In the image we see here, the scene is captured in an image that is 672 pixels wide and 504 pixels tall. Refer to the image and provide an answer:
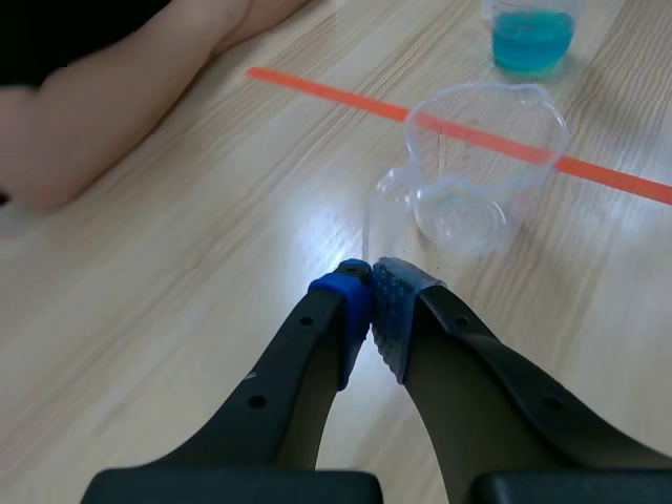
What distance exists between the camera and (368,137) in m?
0.398

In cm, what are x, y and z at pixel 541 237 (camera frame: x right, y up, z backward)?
(15.2, 1.7, -30.9)

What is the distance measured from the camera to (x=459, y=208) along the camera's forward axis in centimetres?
33.2

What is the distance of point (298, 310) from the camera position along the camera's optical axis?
9.0 cm

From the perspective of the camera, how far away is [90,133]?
1.216ft

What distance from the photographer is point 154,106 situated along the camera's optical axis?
16.85 inches

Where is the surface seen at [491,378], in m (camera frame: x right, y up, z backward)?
(0.025, -0.020, -0.068)

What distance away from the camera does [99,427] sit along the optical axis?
254 mm

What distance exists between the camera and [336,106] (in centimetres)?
43.3

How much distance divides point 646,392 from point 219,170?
0.366m

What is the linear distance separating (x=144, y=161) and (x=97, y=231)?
0.091 m

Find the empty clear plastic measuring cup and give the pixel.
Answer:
(478, 168)

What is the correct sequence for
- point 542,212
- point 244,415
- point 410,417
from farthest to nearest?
point 542,212 > point 410,417 > point 244,415

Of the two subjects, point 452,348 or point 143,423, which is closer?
point 452,348

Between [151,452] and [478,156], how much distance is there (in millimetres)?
336

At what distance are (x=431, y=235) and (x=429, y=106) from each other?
0.560ft

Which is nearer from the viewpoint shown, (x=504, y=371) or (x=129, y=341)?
(x=504, y=371)

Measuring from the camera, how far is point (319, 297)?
0.095 metres
